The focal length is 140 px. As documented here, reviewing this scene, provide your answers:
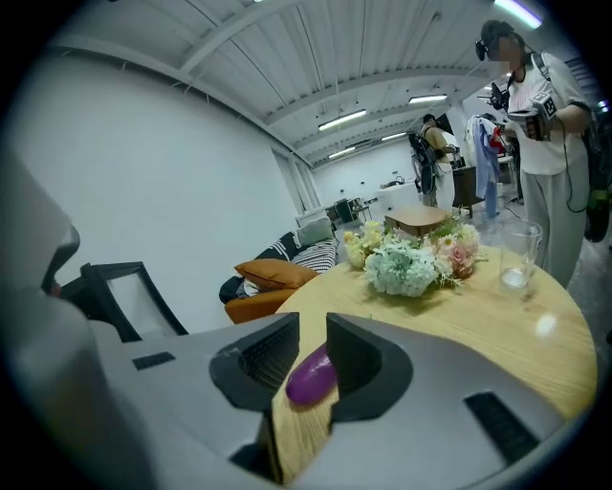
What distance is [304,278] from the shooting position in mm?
841

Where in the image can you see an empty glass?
(518,254)

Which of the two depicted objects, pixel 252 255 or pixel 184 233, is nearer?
pixel 184 233

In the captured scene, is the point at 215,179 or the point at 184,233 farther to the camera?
the point at 215,179

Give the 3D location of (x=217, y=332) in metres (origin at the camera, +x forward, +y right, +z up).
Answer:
(0.062, -0.049, -0.048)

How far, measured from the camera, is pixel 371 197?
5.018 meters

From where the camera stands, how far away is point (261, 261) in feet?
3.303

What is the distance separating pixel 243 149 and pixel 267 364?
2.342 metres

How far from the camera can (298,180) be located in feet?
13.604

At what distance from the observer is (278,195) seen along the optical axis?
2.421 metres

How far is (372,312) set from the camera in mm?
226

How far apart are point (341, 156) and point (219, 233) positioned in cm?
530.8

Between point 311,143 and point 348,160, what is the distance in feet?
5.734

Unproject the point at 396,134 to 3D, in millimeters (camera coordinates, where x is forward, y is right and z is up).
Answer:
(4186, 3224, 4026)

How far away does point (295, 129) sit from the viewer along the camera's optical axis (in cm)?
309.9

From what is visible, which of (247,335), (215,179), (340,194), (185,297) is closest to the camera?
(247,335)

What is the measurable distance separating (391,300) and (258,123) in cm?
307.9

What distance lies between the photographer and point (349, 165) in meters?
4.909
